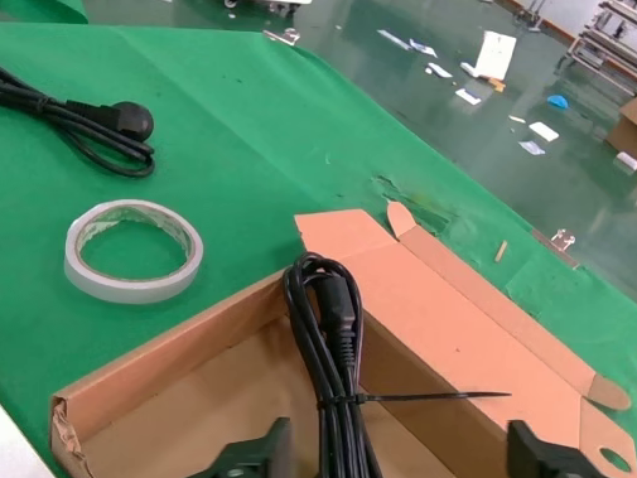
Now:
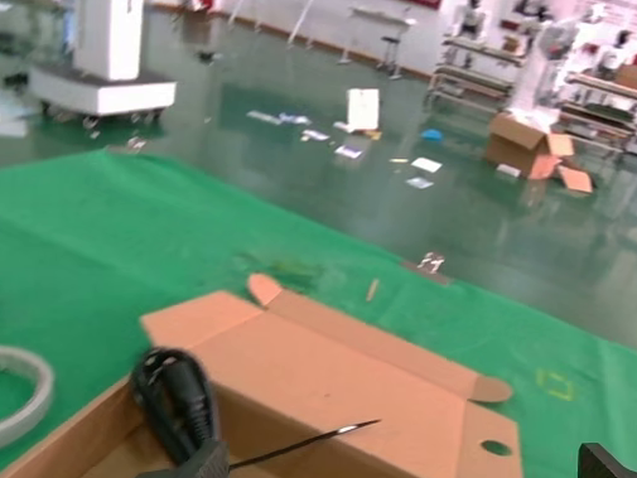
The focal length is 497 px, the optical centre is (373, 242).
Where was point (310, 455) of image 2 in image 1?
[436, 407]
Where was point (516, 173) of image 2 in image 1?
[635, 166]
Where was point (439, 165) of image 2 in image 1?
[556, 136]
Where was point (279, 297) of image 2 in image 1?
[412, 231]
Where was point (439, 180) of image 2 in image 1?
[550, 151]
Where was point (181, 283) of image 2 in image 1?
[321, 189]
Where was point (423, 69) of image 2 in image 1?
[567, 28]
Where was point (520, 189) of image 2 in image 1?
[634, 184]
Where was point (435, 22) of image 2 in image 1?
out of view
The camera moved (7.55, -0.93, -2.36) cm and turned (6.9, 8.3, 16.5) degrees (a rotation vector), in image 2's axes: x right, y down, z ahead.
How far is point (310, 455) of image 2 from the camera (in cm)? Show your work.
Same point in image 1: (436, 407)
Lens distortion: small
With the camera's turn undone = (436, 407) rotated by (-6.9, -8.3, -16.5) degrees = (420, 457)
Parallax in x = 420 - 310 = 110 px
Pixels from centre = 420 - 373 = 47 px
Depth = (focal length * move right - pixels from centre * move ahead) / parallax = (497 * 7.55 - 47 * (-2.36)) / 110 = (3752.35 - (-110.92)) / 110 = 3863.27 / 110 = 35.1 cm
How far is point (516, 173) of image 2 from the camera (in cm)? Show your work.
Same point in image 1: (635, 166)
Lens distortion: small
With the camera's turn undone = (635, 166) rotated by (-6.9, -8.3, -16.5) degrees = (525, 173)
Parallax in x = 525 - 516 = 9 px, too small to triangulate
Depth ≈ 413.8 cm
